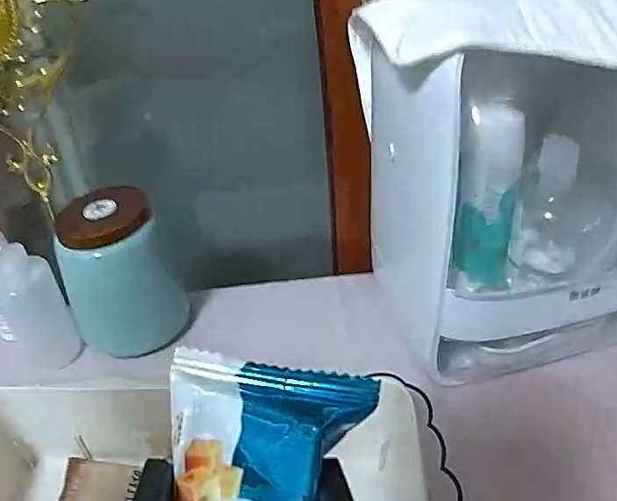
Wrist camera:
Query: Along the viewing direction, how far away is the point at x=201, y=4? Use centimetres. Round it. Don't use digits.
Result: Forty-four centimetres
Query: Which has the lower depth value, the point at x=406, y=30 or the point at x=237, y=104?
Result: The point at x=406, y=30
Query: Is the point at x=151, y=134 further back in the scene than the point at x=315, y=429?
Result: Yes
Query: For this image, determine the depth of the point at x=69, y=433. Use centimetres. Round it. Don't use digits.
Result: Thirty-seven centimetres
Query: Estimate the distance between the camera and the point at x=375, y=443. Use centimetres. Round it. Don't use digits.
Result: Thirty-seven centimetres
